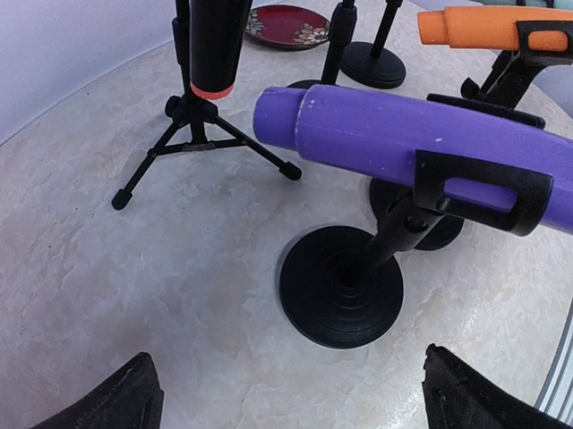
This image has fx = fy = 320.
After rotating the picture half a turn, is the purple microphone @ (361, 131) on the left or right of the black microphone @ (218, 20)?
left

After rotating the image a quarter turn to the left, would the black microphone @ (218, 20) sit below or above the purple microphone @ (361, 131)?
below

If the robot collected items in top-down order as shown in the photo, which of the black microphone @ (218, 20) or the purple microphone @ (361, 131) would be collected earlier?
the black microphone

